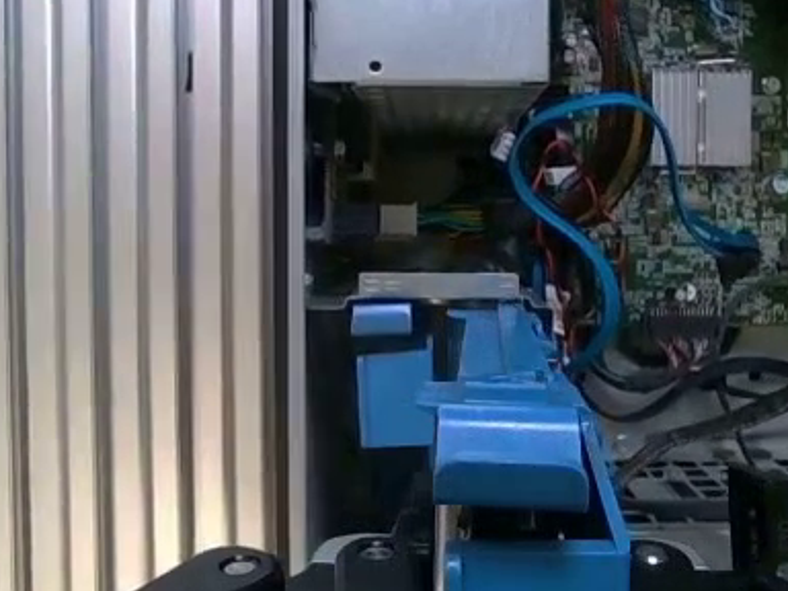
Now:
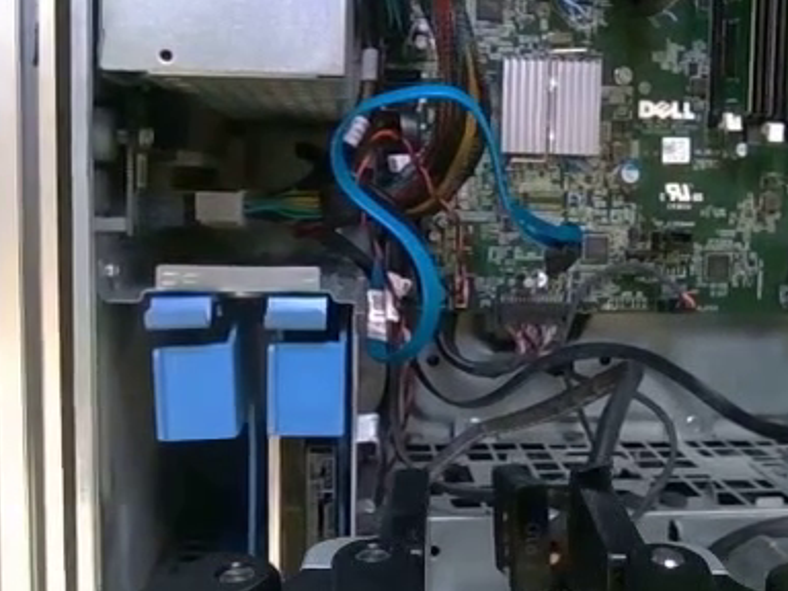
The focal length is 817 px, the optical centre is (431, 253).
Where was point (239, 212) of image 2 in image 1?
[414, 224]
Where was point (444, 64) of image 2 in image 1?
[609, 74]
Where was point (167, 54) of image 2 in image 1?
[376, 65]
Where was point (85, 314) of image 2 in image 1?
[298, 321]
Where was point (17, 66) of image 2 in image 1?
[173, 93]
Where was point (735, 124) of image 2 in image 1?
out of view
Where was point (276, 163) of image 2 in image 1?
[425, 180]
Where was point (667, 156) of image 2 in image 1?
out of view
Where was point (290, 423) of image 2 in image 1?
hidden
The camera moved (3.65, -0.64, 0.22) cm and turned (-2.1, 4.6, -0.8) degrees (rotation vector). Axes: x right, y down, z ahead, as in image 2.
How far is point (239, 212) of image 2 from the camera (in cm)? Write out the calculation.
Match in image 1: (414, 224)
Lens distortion: small
Corrected for the turn = (414, 224) rotated by (2.1, -4.6, 0.8) degrees = (349, 193)
Disparity in x = 349 - 239 = 110 px
Pixels from centre = 349 - 431 = -82 px
Depth = (focal length × move right - pixels from centre × move ahead) / disparity = (817 × 3.65 - (-82) × 0.22) / 110 = (2982.05 - (-18.04)) / 110 = 3000.09 / 110 = 27.3 cm
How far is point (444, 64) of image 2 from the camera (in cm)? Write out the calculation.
Match in image 1: (609, 74)
Lens distortion: small
Corrected for the turn = (609, 74) rotated by (2.1, -4.6, 0.8) degrees = (545, 47)
Disparity in x = 545 - 444 = 101 px
Pixels from centre = 545 - 431 = 114 px
Depth = (focal length × move right - pixels from centre × move ahead) / disparity = (817 × 3.65 - 114 × 0.22) / 101 = (2982.05 - 25.08) / 101 = 2956.97 / 101 = 29.3 cm
